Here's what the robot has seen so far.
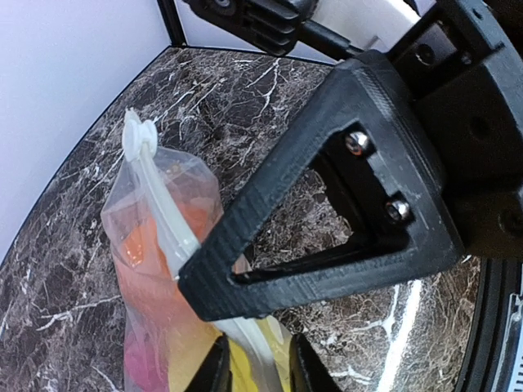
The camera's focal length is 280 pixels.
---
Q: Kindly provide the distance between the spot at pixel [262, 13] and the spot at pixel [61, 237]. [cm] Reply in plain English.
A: Around 44.3 centimeters, point to point.
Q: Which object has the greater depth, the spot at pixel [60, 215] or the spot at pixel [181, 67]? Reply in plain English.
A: That would be the spot at pixel [181, 67].
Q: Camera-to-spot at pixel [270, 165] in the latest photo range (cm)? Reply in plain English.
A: The camera is 6.9 centimeters from the spot at pixel [270, 165] in the latest photo.
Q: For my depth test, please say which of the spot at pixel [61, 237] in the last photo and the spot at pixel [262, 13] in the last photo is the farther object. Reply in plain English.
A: The spot at pixel [61, 237] in the last photo lies farther out.
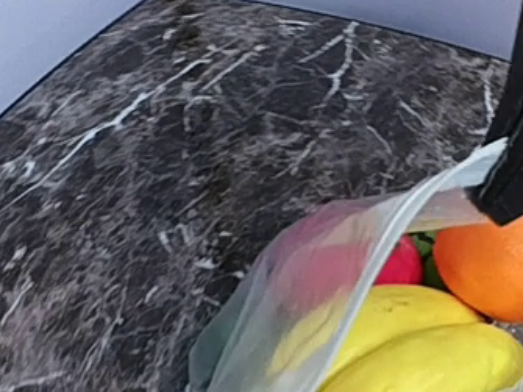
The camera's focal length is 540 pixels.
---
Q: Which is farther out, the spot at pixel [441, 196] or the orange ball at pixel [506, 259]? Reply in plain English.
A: The orange ball at pixel [506, 259] is deeper.
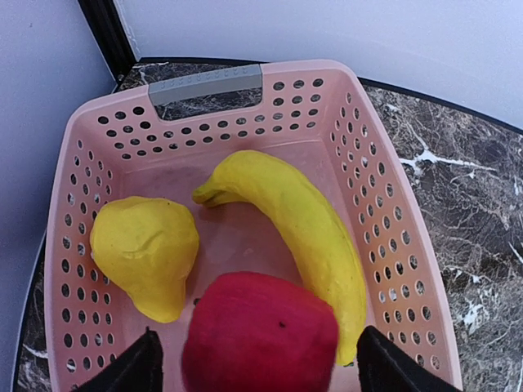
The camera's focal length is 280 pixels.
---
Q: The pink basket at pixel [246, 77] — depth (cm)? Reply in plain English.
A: 18.0 centimeters.
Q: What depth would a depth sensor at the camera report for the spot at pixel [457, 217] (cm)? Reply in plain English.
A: It's about 21.9 centimeters away.
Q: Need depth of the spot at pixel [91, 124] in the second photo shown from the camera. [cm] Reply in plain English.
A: Maybe 52.9 centimeters.
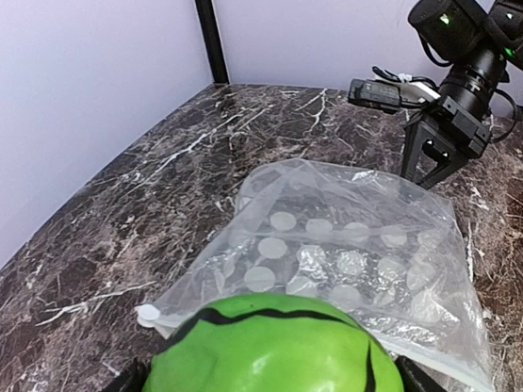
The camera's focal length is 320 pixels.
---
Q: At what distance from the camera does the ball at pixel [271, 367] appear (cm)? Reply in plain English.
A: It's about 6.1 centimeters away.
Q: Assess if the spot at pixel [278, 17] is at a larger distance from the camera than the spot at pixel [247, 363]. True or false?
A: True
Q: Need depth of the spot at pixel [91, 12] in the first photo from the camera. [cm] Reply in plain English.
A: I'd estimate 41.4 centimeters.
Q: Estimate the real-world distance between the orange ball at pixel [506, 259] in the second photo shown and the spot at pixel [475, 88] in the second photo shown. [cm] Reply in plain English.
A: They're about 35.8 centimeters apart.
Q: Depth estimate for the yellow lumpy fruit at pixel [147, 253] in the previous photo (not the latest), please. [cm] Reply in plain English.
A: Looks like 14.7 centimeters.
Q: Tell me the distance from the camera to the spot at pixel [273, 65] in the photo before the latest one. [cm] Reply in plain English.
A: 18.3 centimeters, roughly.
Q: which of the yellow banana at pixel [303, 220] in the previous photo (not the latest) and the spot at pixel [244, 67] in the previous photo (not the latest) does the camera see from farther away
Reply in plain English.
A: The spot at pixel [244, 67] in the previous photo (not the latest) lies farther out.
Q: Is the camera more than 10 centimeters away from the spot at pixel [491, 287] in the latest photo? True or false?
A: True
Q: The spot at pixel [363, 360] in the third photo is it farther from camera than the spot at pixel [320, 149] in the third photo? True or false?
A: False
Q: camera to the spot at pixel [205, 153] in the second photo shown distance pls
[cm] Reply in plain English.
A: Maybe 48.3 centimeters.
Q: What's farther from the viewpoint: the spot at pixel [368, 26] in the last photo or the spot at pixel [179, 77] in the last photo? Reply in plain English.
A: The spot at pixel [179, 77] in the last photo is the more distant one.
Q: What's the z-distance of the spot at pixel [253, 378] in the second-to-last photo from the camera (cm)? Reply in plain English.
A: It's roughly 8.9 centimeters from the lens.
